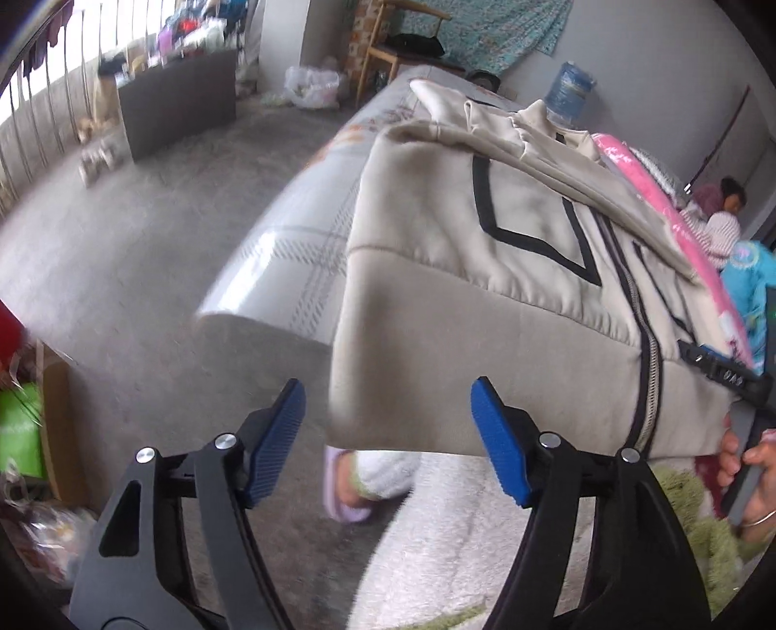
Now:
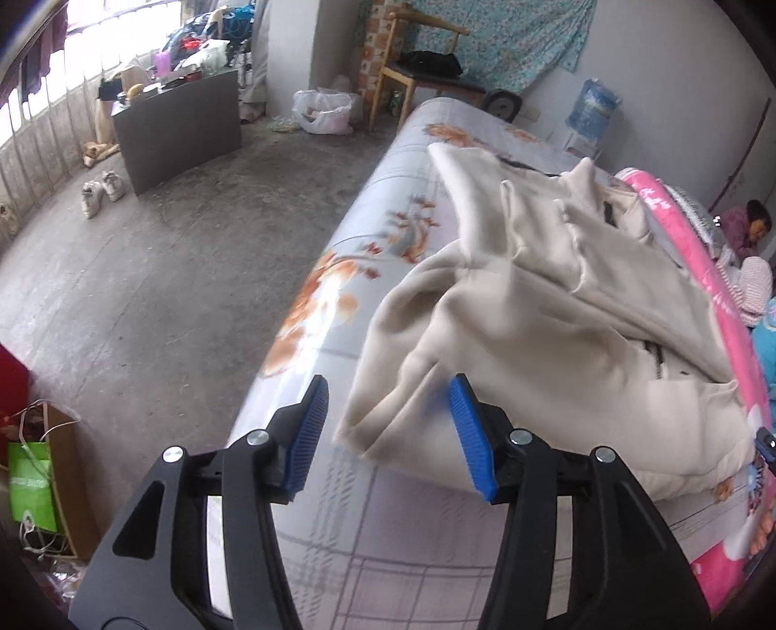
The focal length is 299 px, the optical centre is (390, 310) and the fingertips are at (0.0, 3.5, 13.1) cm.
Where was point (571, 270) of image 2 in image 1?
[516, 145]
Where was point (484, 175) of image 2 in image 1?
[453, 100]
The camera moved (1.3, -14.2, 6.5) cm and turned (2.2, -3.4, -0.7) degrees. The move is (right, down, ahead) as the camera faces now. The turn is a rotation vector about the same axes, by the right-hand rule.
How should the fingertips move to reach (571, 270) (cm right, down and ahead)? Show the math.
Match in image 1: (516, 145)
Lens distortion: too large to triangulate
Estimated depth ≈ 21.3 cm
Right of the camera ≈ 14.9 cm
Down from the camera ≈ -3.3 cm
From the fingertips = (right, down, depth) - fingertips = (14.9, -3.3, 21.3) - (0.0, 3.5, 13.1) = (14.9, -6.8, 8.2) cm
Between the fingers? no
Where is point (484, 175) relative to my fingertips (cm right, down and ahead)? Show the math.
Match in image 1: (453, 100)
Lens distortion: too large to triangulate
Estimated depth ≈ 27.5 cm
Right of the camera ≈ 9.7 cm
Down from the camera ≈ -14.0 cm
From the fingertips = (right, down, depth) - fingertips = (9.7, -14.0, 27.5) - (0.0, 3.5, 13.1) = (9.7, -17.5, 14.4) cm
Between the fingers? no
